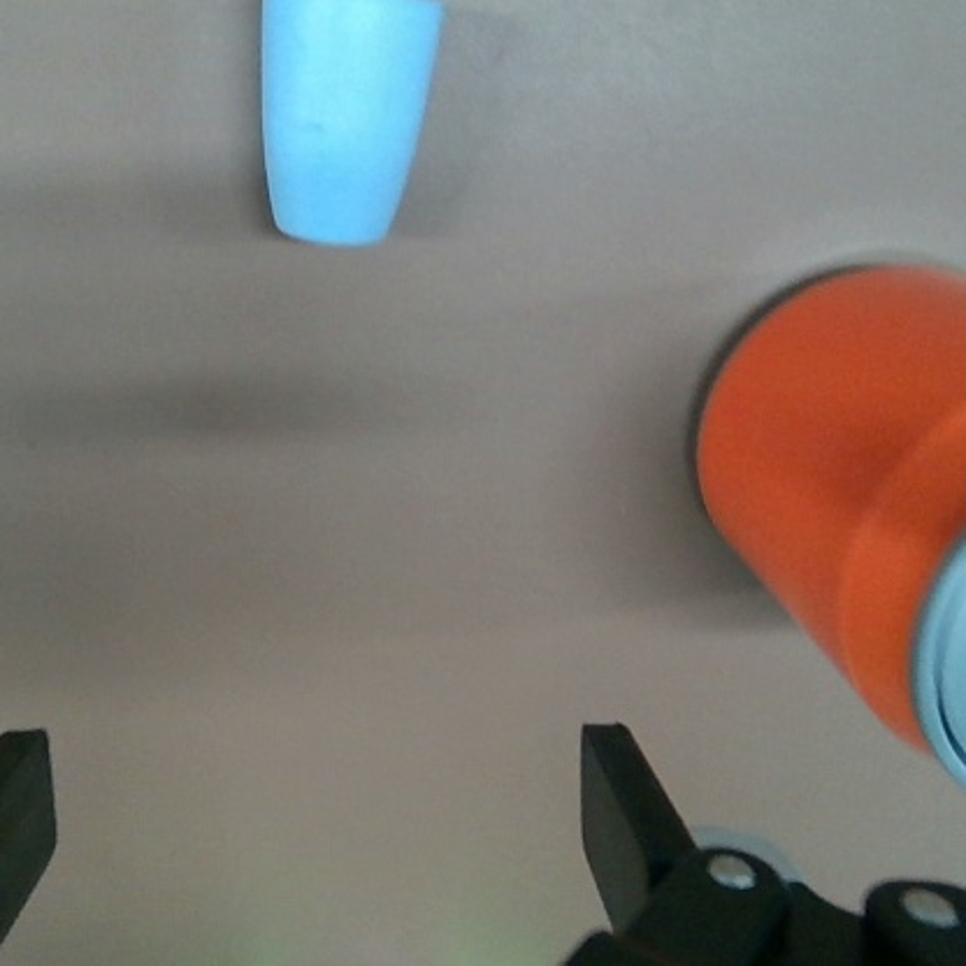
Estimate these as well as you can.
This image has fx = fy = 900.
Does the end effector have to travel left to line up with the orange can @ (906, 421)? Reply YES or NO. NO
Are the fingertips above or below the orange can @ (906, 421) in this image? below
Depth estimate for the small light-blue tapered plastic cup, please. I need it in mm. 356
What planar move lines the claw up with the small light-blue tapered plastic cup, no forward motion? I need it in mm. right by 2 and up by 178
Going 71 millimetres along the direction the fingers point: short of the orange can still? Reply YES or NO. YES
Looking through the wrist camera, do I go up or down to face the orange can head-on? up
